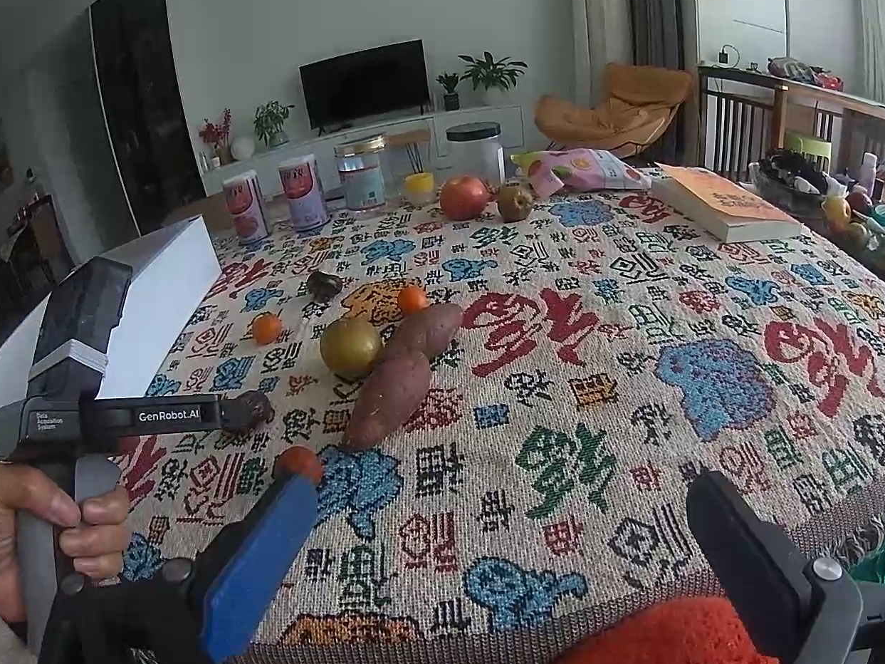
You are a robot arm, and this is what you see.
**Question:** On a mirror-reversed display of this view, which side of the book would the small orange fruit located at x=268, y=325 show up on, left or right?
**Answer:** right

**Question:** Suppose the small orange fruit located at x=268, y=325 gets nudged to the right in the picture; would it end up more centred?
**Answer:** yes

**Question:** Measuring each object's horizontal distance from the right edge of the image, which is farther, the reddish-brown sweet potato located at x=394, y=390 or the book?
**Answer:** the reddish-brown sweet potato

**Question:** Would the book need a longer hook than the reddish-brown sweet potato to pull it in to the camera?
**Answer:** yes

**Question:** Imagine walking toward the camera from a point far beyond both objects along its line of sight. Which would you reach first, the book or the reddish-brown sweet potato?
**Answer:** the book

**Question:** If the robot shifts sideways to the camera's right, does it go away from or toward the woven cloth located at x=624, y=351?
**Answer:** toward

